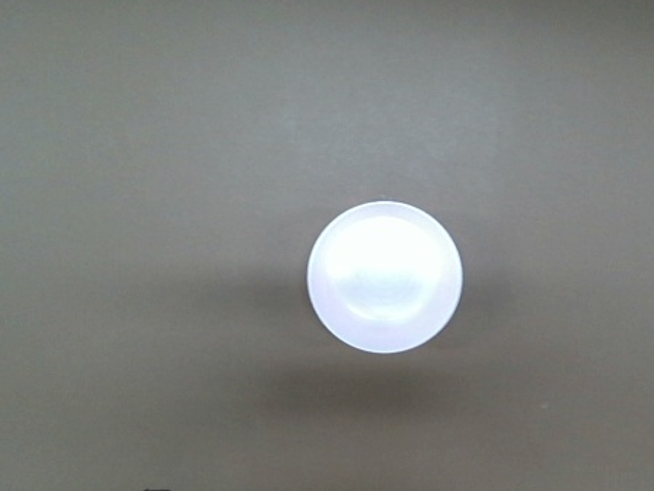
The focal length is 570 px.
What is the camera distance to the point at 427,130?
18.41 inches

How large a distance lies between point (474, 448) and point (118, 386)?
318 mm

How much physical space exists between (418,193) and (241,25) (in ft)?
0.64

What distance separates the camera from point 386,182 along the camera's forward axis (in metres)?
0.47

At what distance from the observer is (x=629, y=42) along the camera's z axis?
0.45 meters

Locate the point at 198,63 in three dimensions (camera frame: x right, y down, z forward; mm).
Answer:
(-102, -145, 476)

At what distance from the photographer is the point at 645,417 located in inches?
18.51

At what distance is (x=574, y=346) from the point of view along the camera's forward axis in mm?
471

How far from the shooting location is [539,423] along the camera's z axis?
1.566ft

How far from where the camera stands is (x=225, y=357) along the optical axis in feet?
1.62

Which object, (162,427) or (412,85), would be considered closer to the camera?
(412,85)

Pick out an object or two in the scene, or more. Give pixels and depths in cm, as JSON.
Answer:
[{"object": "pink bowl", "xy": [386, 277], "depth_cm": 47.7}]

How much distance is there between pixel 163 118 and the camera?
0.48 m

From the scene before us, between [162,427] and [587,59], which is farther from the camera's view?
[162,427]

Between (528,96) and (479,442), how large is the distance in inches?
11.79

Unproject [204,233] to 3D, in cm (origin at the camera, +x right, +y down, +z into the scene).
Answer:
(-10.1, -0.9, 48.6)

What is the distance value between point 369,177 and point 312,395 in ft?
0.64
